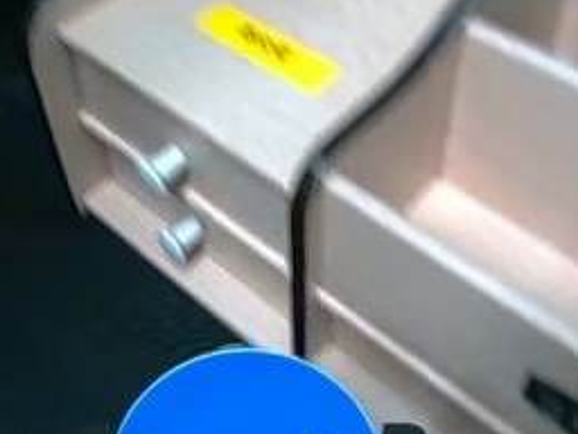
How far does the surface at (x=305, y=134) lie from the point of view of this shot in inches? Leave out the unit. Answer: 9.7
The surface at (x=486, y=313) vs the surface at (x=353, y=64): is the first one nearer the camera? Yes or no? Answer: Yes.
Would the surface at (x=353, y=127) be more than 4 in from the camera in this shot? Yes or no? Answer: Yes.
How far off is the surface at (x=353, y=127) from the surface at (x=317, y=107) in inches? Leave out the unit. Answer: 1.1
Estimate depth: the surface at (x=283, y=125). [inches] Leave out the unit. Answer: 9.8
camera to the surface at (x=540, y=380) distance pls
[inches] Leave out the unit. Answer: 8.2
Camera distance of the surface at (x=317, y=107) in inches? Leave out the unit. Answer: 9.9
